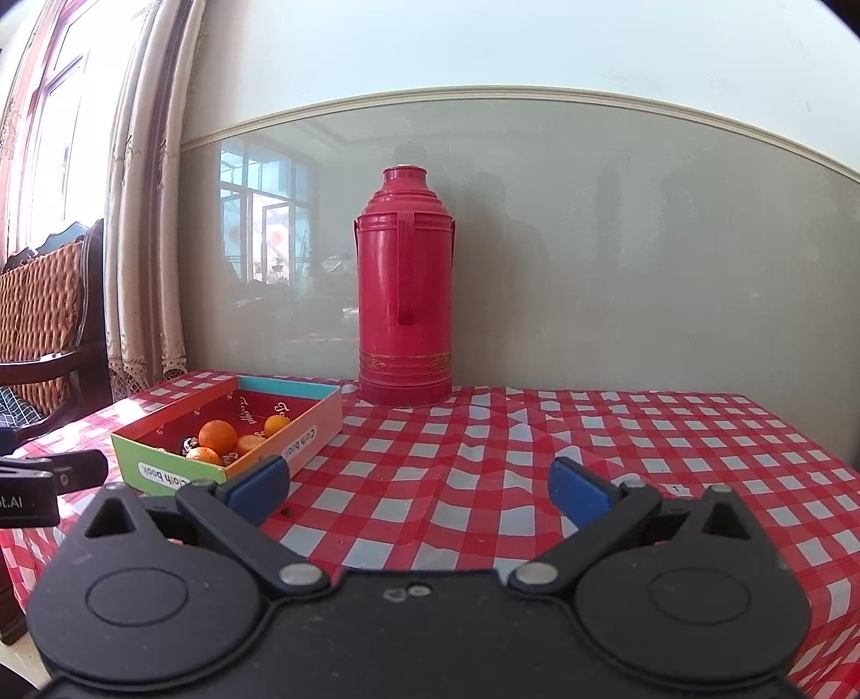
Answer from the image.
Operator: Is the x-value of the tall red flask larger than that of the small orange fruit near (216,435) in the image?
Robot: yes
Operator: If a box is put right beside the tall red flask on its left-hand side in the picture, is it horizontally closer to the small orange fruit near (216,435) than the tall red flask is?
Robot: yes
Operator: Scanning this photo from bottom to top, which of the small orange fruit near (216,435) or the tall red flask do you reach last?
Robot: the tall red flask
Operator: If this photo were flipped upside down, would the small orange fruit near (216,435) appear above the tall red flask?
Robot: yes
